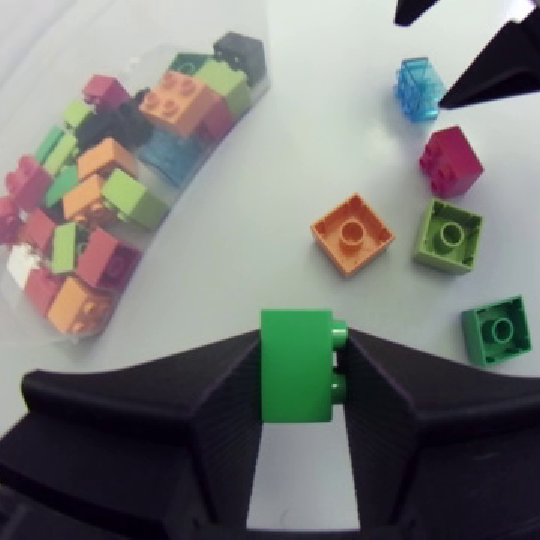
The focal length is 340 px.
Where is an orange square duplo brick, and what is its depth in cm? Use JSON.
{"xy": [353, 234], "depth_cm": 18.2}
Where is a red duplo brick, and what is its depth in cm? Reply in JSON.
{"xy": [110, 257], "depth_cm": 16.9}
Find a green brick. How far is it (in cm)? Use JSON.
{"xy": [446, 245], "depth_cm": 16.9}
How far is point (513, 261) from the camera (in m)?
0.182
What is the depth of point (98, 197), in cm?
13.9
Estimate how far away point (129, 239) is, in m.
0.180
